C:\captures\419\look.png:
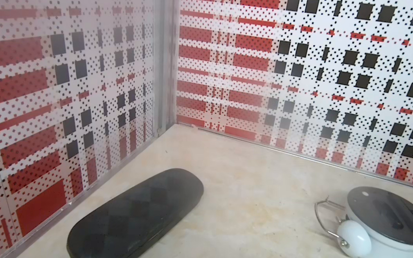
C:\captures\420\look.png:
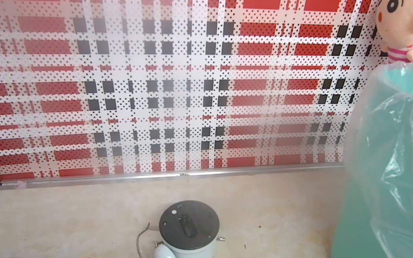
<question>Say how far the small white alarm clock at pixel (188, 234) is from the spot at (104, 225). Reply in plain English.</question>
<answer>The 3D distance between the small white alarm clock at pixel (188, 234) and the spot at (104, 225) comes to 0.156 m.</answer>
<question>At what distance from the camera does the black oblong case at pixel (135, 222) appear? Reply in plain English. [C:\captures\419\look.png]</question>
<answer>The black oblong case at pixel (135, 222) lies at roughly 0.272 m from the camera.</answer>
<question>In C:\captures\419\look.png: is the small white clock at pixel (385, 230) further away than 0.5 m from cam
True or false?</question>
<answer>false</answer>
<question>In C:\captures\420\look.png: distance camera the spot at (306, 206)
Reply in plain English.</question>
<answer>The range from the camera to the spot at (306, 206) is 0.492 m.</answer>
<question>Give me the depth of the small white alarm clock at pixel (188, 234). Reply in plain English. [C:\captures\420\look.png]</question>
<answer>The distance from the camera to the small white alarm clock at pixel (188, 234) is 0.367 m.</answer>
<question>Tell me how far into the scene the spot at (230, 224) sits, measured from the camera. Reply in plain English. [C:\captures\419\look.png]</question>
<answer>The depth at the spot at (230, 224) is 0.324 m.</answer>
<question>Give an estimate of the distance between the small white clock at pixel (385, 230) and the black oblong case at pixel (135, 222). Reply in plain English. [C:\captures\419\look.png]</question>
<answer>The distance of the small white clock at pixel (385, 230) from the black oblong case at pixel (135, 222) is about 0.259 m.</answer>
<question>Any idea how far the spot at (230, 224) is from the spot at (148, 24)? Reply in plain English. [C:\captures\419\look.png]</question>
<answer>The real-world distance between the spot at (230, 224) and the spot at (148, 24) is approximately 0.354 m.</answer>
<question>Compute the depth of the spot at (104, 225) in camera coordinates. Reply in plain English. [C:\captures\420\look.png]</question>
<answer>The spot at (104, 225) is at a depth of 0.432 m.</answer>
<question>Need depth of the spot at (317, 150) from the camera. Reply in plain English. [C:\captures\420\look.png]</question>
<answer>The z-distance from the camera to the spot at (317, 150) is 0.650 m.</answer>
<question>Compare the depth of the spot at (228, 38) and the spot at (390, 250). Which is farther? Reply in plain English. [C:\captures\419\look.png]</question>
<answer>Of the pair the spot at (228, 38) and the spot at (390, 250), the one farther out is the spot at (228, 38).</answer>
